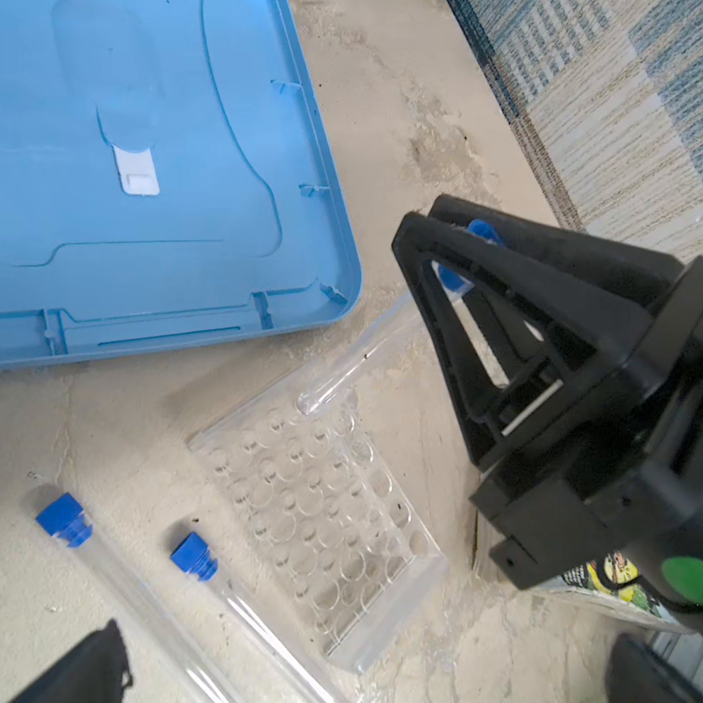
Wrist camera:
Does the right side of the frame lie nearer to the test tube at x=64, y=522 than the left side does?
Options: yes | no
no
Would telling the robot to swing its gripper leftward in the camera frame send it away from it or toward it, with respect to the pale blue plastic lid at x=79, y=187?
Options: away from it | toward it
toward it
